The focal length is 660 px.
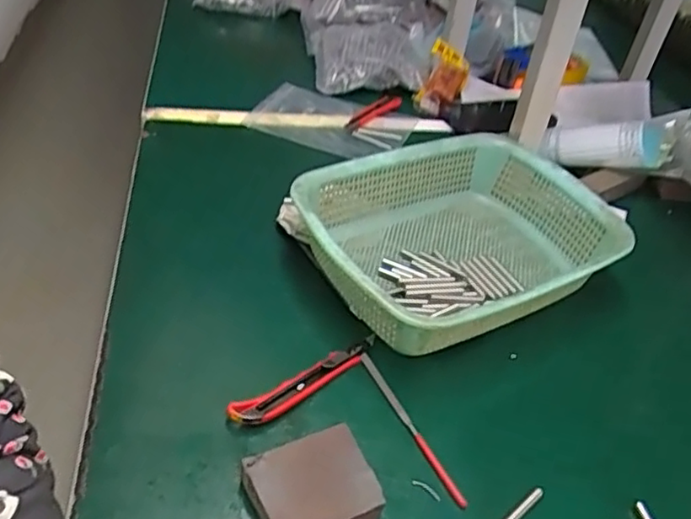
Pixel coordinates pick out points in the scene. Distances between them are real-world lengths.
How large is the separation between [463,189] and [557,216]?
0.110m

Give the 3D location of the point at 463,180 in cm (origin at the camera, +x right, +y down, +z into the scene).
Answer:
(13.5, -9.1, 75.6)

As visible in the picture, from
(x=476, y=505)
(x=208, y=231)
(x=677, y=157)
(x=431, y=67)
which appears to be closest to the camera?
(x=476, y=505)

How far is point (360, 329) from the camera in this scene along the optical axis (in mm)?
596

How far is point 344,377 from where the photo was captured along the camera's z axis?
1.834 feet

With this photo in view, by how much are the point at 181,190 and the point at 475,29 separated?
23.53 inches

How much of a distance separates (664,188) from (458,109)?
0.318 metres

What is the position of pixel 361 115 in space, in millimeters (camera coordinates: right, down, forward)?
(21, -198, 906)

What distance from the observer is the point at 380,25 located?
41.75 inches

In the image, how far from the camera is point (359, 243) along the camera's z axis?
0.678 metres

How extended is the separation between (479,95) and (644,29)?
0.431 m

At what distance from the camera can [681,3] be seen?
3.948 ft

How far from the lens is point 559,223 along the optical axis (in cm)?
72.6

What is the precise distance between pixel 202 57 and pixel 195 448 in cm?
96.7

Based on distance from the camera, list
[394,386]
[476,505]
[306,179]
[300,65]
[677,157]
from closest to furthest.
1. [476,505]
2. [394,386]
3. [306,179]
4. [677,157]
5. [300,65]

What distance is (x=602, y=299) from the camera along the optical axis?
689 mm

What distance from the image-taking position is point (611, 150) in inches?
33.38

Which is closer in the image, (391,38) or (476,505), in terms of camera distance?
(476,505)

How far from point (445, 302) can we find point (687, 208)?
0.434m

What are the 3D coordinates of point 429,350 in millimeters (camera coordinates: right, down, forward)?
(72, 79, 568)

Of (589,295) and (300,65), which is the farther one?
(300,65)

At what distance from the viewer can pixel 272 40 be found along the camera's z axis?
1.208 meters

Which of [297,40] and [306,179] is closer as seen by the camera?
[306,179]
